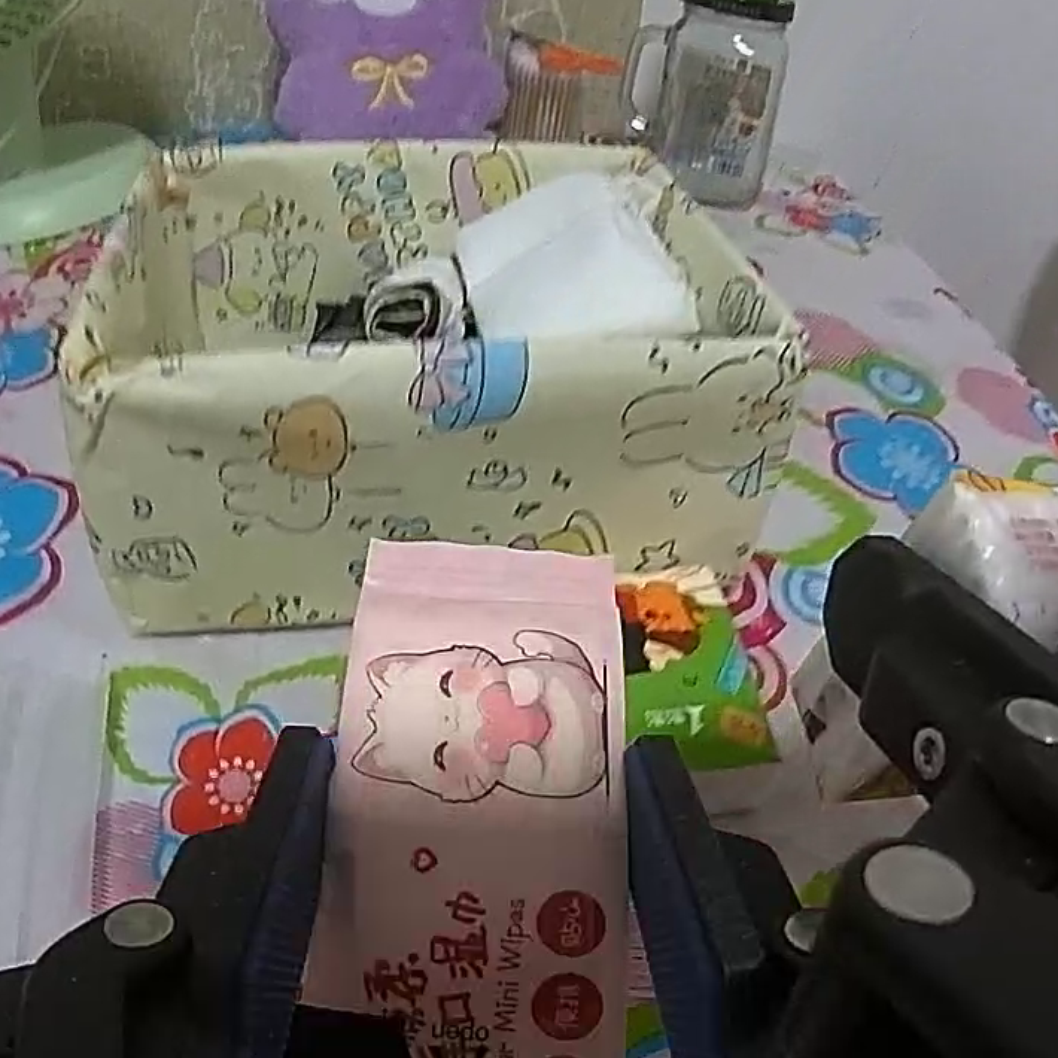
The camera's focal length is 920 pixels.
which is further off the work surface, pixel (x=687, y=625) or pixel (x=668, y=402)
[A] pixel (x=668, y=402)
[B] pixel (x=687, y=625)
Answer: [A]
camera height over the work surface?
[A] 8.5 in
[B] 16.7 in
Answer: [A]
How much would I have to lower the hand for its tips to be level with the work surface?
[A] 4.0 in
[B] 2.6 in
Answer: [A]
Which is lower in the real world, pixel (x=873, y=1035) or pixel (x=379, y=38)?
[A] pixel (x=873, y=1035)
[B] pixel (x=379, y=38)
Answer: [B]
